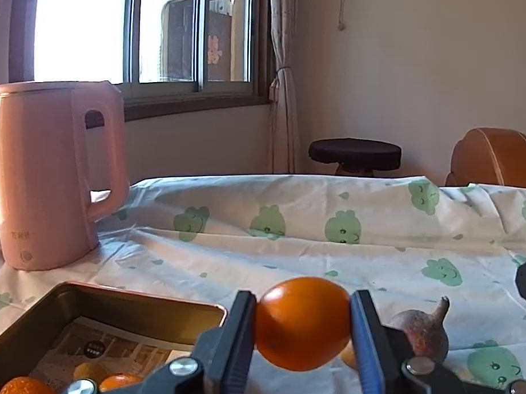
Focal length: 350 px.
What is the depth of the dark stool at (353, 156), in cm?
217.9
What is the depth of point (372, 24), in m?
2.239
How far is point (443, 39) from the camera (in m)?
2.102
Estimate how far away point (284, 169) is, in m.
2.415
